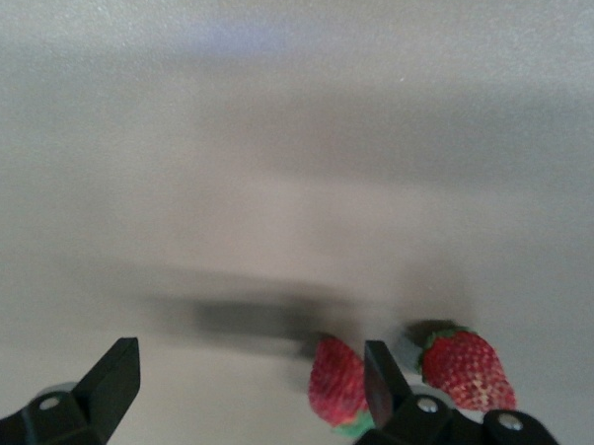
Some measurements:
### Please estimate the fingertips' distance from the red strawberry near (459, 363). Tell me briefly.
The gap from the gripper tips to the red strawberry near (459, 363) is around 8.2 centimetres.

